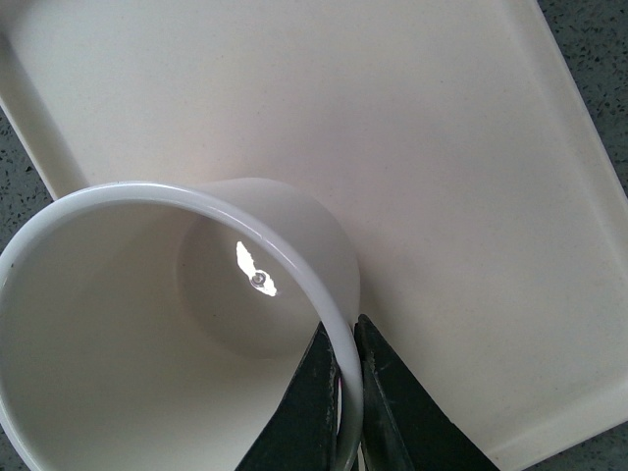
If I'm looking through this camera, how far away is pixel (289, 452), in cm?
Answer: 5.8 cm
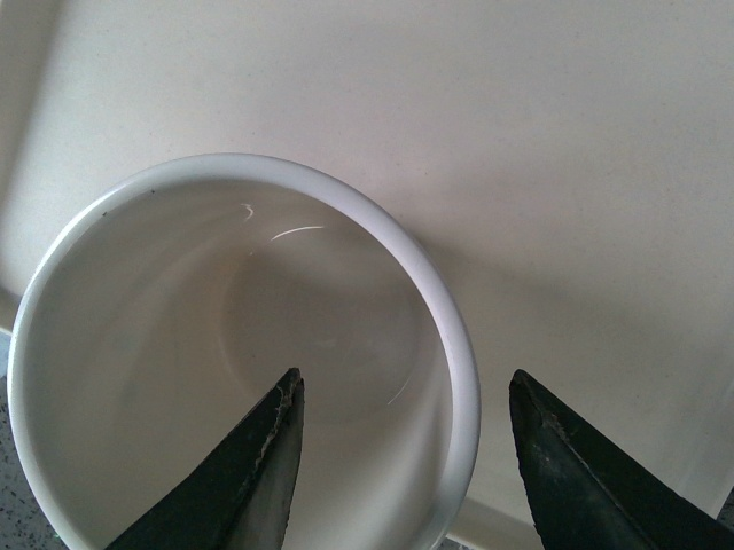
If I'm looking through this camera, how far away is pixel (671, 474), in cm?
Answer: 15.9 cm
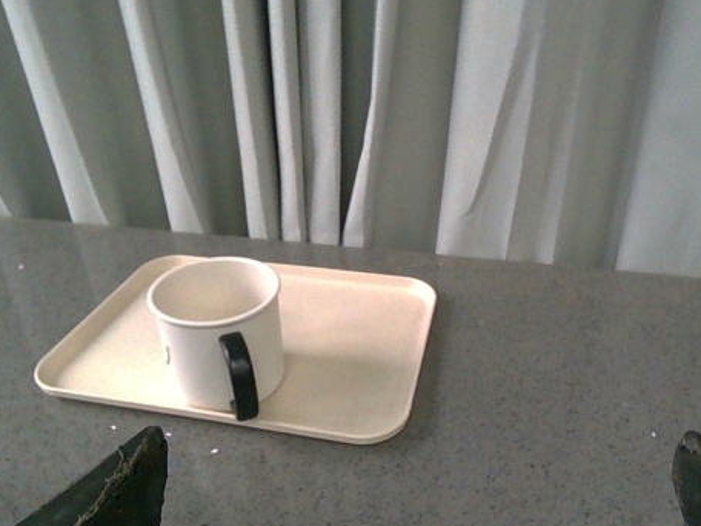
If I'm looking through this camera, how far away is pixel (108, 106), in cm?
Answer: 72.6 cm
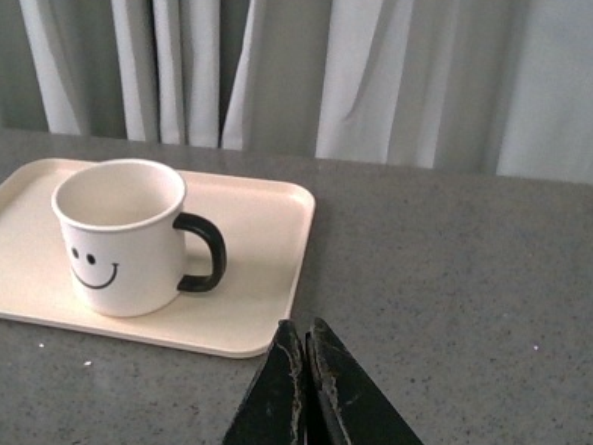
If I'm looking through this camera, how far away is pixel (375, 53), in cm?
Answer: 56.6 cm
